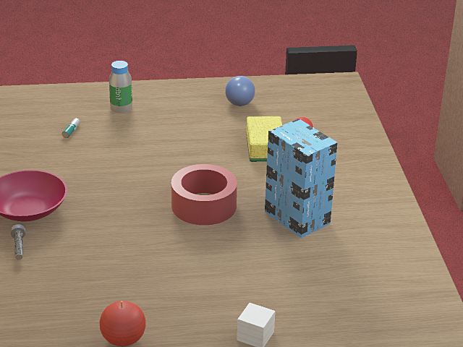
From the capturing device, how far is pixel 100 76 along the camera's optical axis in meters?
4.01

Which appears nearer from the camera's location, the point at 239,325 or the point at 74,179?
the point at 239,325

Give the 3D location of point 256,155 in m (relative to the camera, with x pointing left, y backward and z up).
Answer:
(-0.044, -1.913, 0.031)

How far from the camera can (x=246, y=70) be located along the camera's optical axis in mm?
4071

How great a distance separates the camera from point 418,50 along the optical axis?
13.891ft

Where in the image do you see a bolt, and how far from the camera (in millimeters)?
(18, 237), 1695 millimeters

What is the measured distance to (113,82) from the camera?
2.02 m

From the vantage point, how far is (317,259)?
169.1 centimetres

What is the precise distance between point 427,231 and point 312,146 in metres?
0.25

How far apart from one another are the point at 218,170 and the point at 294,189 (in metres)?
0.16

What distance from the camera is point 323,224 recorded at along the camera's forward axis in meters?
1.76

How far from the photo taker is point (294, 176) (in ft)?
5.55

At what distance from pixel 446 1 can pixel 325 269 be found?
10.436 feet

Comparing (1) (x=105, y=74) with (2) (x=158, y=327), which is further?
(1) (x=105, y=74)

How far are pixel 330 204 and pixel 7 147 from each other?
1.975 feet

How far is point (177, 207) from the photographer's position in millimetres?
1766

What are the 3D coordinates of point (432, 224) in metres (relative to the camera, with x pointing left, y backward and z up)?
(-0.606, -3.278, -0.154)
